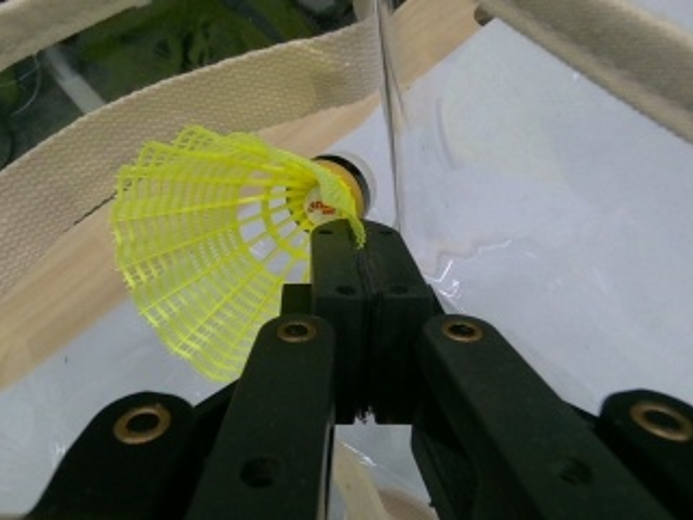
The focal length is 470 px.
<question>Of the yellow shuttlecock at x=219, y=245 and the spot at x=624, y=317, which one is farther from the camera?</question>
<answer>the spot at x=624, y=317</answer>
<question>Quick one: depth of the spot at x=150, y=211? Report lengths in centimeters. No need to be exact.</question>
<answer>roughly 14 cm</answer>
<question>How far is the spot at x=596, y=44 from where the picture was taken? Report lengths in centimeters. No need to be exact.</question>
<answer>roughly 7 cm</answer>
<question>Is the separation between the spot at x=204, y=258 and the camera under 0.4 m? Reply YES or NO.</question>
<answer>YES</answer>
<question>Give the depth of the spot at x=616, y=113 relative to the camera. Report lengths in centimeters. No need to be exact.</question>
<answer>roughly 33 cm</answer>
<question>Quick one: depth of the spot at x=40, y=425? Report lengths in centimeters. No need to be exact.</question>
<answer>roughly 24 cm</answer>
